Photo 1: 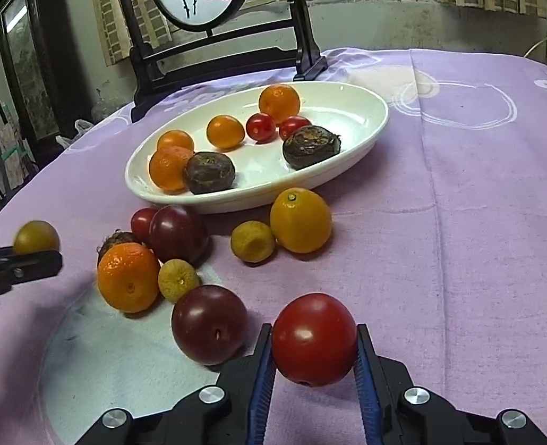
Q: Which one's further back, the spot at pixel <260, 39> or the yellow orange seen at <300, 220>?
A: the spot at pixel <260, 39>
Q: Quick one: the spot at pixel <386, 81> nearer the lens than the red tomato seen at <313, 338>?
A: no
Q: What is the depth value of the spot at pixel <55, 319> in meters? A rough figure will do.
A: 0.21 m
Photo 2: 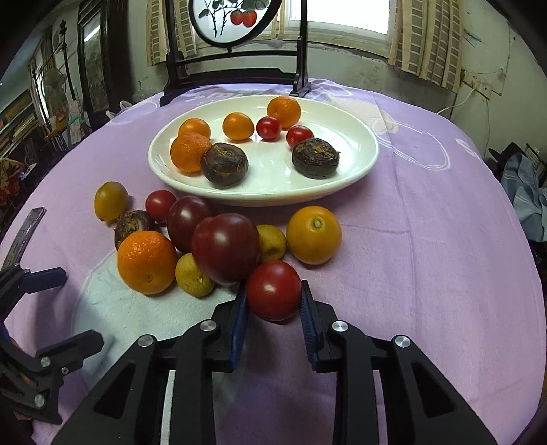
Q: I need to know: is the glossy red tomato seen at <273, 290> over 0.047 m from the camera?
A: yes
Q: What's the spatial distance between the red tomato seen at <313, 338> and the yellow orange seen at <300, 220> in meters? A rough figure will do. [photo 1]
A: 0.09 m
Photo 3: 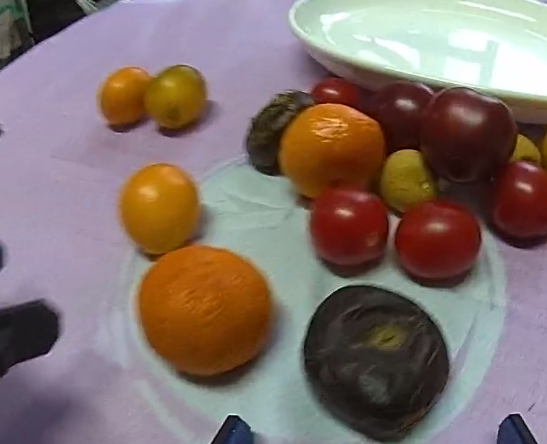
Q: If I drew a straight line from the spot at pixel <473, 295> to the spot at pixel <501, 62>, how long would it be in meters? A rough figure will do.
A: 0.22 m
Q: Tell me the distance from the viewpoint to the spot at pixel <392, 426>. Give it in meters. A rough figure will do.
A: 0.11 m
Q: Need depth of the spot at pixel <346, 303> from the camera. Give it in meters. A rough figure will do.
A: 0.13 m
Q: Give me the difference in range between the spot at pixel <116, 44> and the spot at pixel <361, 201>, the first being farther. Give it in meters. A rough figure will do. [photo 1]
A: 0.79 m
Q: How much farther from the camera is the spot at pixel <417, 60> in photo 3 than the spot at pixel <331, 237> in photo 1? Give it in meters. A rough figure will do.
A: 0.08 m
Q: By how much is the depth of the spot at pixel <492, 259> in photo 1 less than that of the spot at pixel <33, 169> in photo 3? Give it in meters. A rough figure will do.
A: 0.11 m
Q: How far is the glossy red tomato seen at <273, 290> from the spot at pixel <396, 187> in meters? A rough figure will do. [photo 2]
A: 0.18 m
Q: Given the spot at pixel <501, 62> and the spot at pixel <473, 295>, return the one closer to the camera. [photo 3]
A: the spot at pixel <473, 295>
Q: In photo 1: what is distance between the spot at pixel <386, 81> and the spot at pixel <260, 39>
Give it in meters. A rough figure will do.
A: 0.88 m
